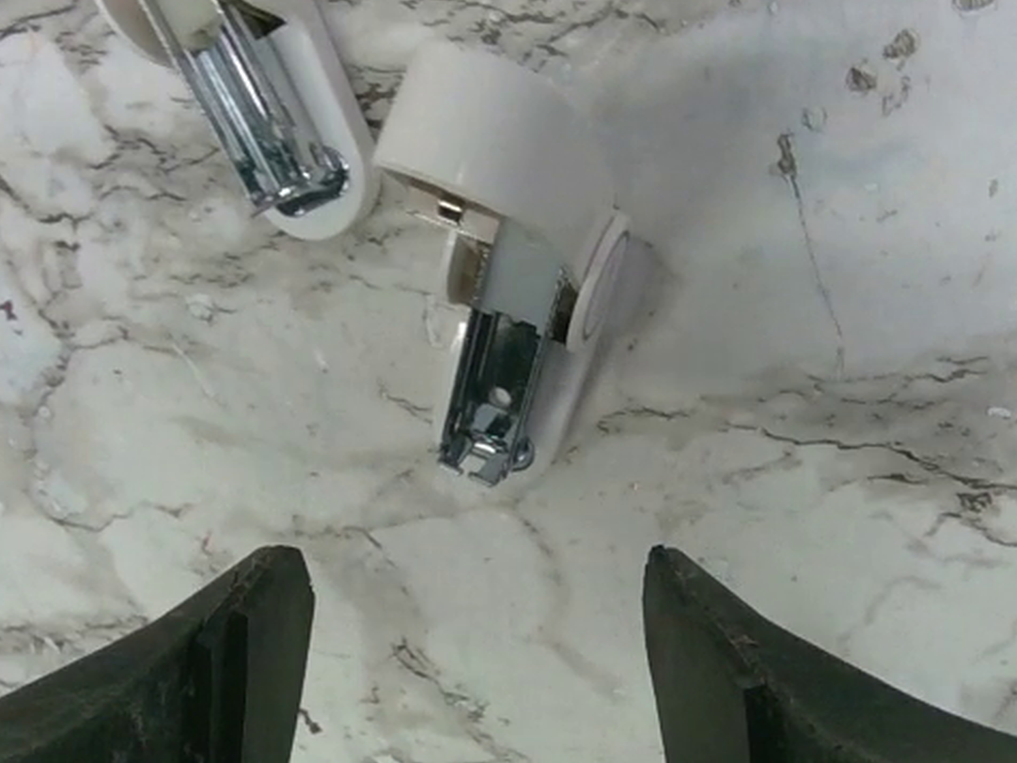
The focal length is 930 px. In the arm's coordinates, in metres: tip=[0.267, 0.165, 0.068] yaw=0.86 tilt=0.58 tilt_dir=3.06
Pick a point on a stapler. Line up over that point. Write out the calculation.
Stapler: pixel (528, 340)
Going straight down, the gripper lands at: (576, 443)
Offset right in the image ≈ -0.004 m
Offset up in the image ≈ 0.027 m
Image right, in the arm's axes = (cos(yaw), sin(yaw)) = (cos(0.86), sin(0.86)) = (0.652, 0.758)
Image up, in the arm's axes = (-sin(yaw), cos(yaw)) = (-0.758, 0.652)
Move = offset right * image right + offset up * image up = -0.004 * (0.652, 0.758) + 0.027 * (-0.758, 0.652) = (-0.023, 0.015) m
Target = tip + move = (0.267, 0.165) + (-0.023, 0.015) = (0.244, 0.180) m
Length of the move = sqrt((-0.023)^2 + 0.015^2) = 0.027 m
Lined up already (within 0.02 m)? 0.027 >= 0.02, so no
